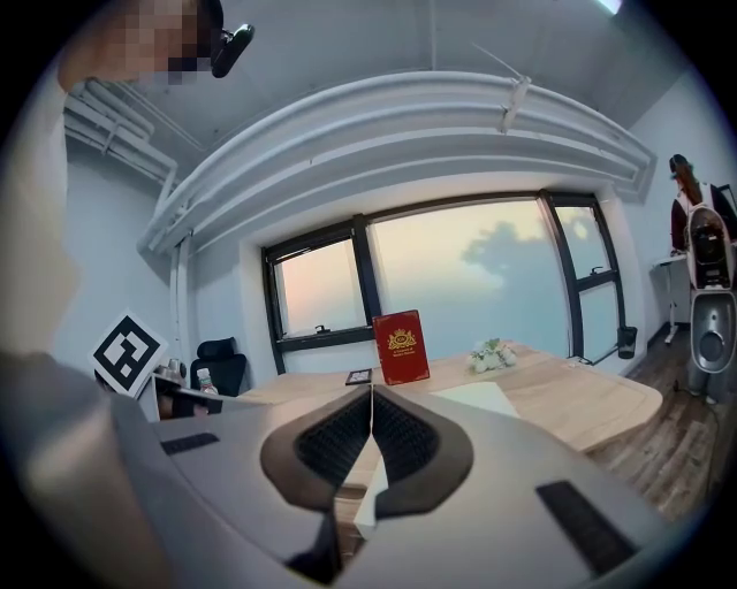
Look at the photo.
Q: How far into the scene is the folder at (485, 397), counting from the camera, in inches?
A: Approximately 12.1 inches
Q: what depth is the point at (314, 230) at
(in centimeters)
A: Approximately 136.7 centimeters
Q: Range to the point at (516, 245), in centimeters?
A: Approximately 112.7 centimeters
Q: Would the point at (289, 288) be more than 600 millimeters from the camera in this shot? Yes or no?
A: Yes
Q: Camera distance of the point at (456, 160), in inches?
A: Approximately 36.4 inches
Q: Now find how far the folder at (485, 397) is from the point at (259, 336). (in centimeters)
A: Approximately 143.9 centimeters
